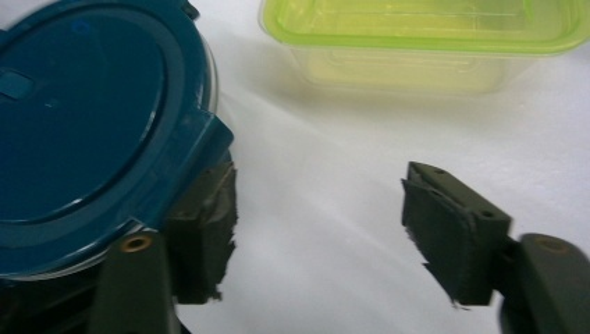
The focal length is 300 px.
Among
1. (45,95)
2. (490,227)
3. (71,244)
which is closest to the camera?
(490,227)

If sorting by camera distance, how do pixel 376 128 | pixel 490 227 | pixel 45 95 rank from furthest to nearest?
1. pixel 376 128
2. pixel 45 95
3. pixel 490 227

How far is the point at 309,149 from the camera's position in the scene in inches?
7.35

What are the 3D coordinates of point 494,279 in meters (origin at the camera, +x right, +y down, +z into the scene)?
(0.046, 0.026, 0.069)

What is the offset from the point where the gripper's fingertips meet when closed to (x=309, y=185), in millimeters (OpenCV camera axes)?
(0, 5, 66)

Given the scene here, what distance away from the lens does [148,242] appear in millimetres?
68

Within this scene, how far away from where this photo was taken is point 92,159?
12.4 cm

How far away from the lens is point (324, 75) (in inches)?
7.96

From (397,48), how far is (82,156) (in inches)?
5.77

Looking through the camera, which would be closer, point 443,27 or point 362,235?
point 362,235

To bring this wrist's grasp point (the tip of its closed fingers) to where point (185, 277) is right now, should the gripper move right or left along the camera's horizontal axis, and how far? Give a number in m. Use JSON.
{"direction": "left", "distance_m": 0.035}

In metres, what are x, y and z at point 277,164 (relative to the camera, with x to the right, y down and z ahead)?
(-0.010, -0.001, 0.187)

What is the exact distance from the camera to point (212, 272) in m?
0.075

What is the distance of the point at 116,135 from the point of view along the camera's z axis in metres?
0.127

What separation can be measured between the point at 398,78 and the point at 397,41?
0.178ft

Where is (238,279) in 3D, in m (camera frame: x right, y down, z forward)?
(-0.031, 0.062, 0.167)

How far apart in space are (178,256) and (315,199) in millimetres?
112

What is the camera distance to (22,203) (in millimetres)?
122

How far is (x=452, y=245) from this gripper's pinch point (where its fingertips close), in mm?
50

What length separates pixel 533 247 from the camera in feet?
0.207

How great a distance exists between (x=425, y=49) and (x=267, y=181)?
0.358 feet

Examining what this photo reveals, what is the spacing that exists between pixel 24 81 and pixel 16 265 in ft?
0.289

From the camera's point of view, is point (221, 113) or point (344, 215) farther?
point (221, 113)

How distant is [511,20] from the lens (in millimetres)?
193

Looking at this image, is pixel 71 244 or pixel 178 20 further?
pixel 178 20

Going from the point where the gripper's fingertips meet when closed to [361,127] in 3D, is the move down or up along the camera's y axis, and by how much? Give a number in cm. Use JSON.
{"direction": "up", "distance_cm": 3.1}

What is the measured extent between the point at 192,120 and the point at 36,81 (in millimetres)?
88
